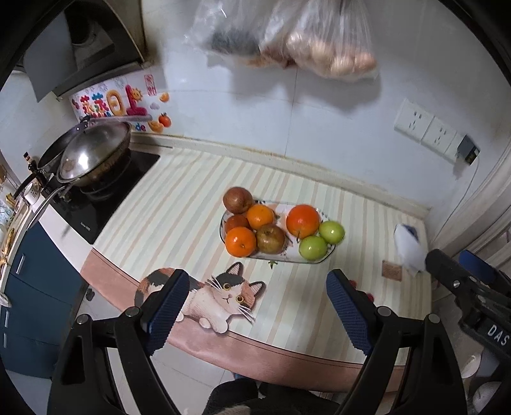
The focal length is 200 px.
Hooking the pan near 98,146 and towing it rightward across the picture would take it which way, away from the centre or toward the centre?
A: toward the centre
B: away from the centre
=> A
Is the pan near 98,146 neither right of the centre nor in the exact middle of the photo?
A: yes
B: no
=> A
